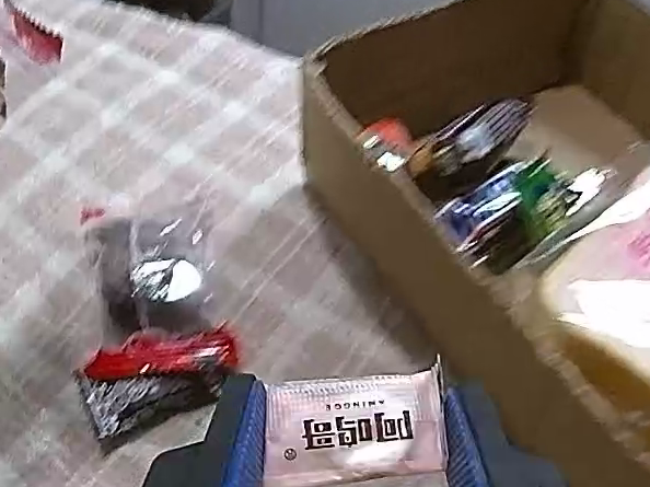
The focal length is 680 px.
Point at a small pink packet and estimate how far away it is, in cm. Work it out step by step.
Pixel: (328, 431)
Edge pixels: (345, 380), (357, 480)
Span in the image = √((357 - 345)² + (480 - 380)²) = 101 px
True span ≈ 1.9 cm
Depth = focal length × true span / span in the image = 680 × 1.9 / 101 = 12.8 cm
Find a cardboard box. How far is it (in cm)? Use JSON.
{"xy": [607, 76], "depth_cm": 31.4}
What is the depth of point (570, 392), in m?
0.159
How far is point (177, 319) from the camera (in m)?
0.223
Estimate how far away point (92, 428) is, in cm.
21.0
